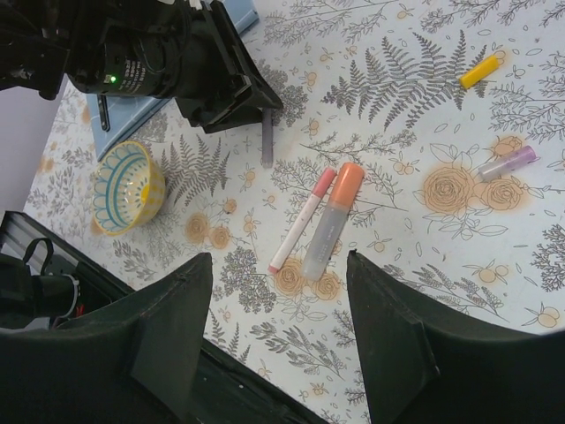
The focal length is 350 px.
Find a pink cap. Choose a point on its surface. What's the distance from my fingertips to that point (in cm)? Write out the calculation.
Where the fingertips would meet: pixel (279, 260), depth ~ 14.9 cm
Pink cap: pixel (327, 178), depth ~ 35.1 cm
Ahead = object depth - fingertip depth = 35.1 - 14.9 = 20.2 cm
Right of the fingertips ~ 4.6 cm
Down from the fingertips ~ -5.6 cm
Total distance = sqrt(ahead**2 + right**2 + down**2) = sqrt(20.2**2 + 4.6**2 + (-5.6)**2) = 21.5 cm
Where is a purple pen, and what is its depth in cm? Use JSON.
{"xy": [523, 156], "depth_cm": 26.7}
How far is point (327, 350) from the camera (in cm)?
32.8
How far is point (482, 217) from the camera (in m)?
0.282
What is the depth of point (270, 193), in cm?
39.1
